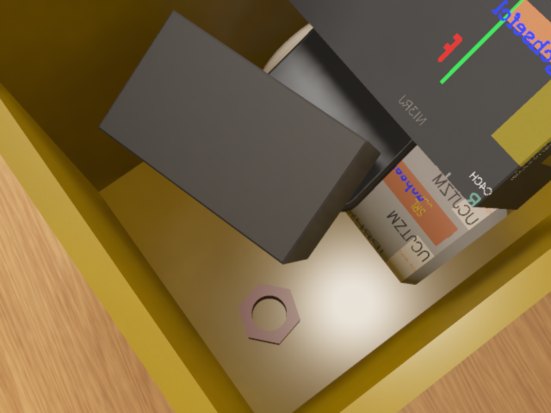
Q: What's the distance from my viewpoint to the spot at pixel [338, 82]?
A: Approx. 33.2 cm
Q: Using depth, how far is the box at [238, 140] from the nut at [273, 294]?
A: Approx. 16.9 cm
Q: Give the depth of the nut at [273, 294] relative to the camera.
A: Approx. 43.0 cm
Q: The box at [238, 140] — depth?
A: Approx. 28.0 cm
